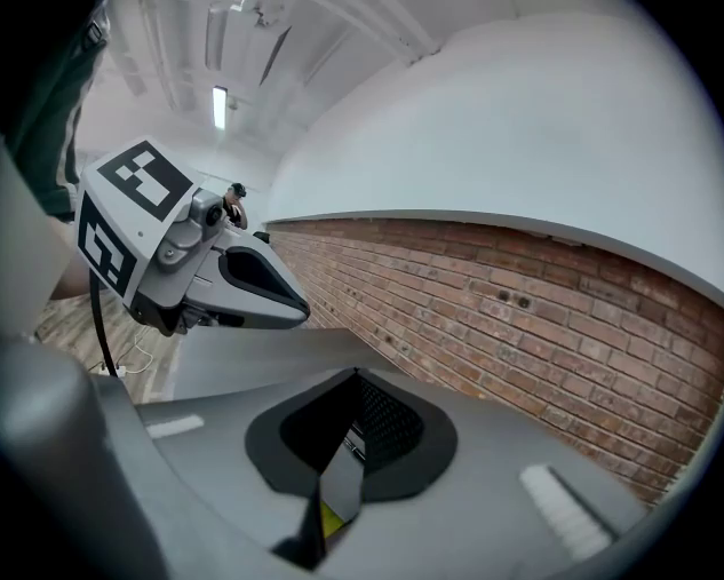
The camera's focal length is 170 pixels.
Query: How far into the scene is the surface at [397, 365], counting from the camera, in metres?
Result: 0.740
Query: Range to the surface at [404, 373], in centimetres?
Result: 69.7
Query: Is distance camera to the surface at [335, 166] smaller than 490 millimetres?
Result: no
